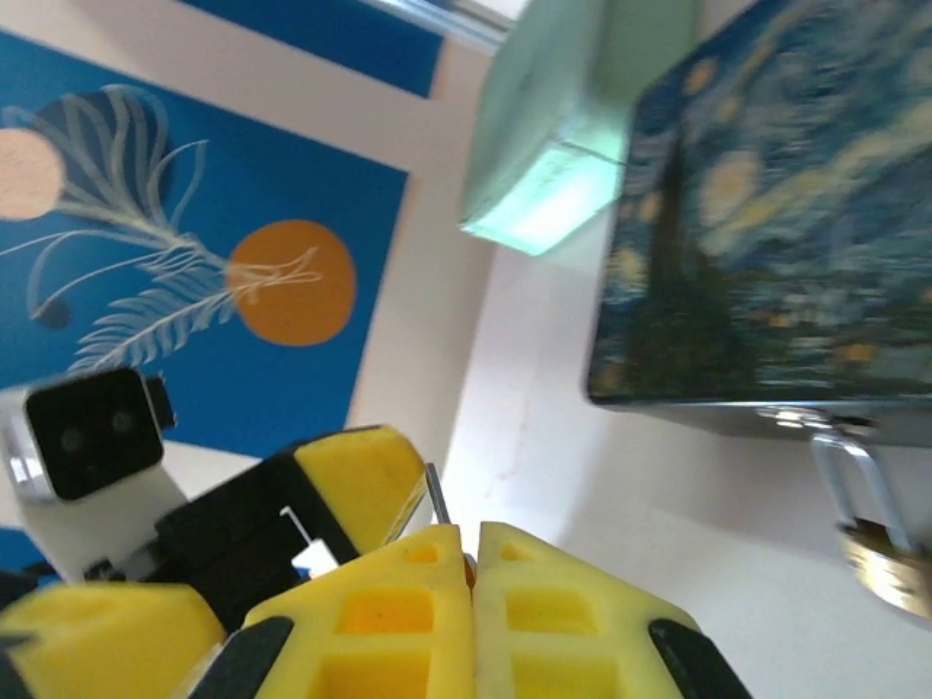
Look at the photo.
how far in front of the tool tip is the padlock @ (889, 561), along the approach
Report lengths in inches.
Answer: around 2.9 in
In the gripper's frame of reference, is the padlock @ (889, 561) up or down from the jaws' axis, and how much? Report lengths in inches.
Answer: down by 3.2 in
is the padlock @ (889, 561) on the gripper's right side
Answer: yes
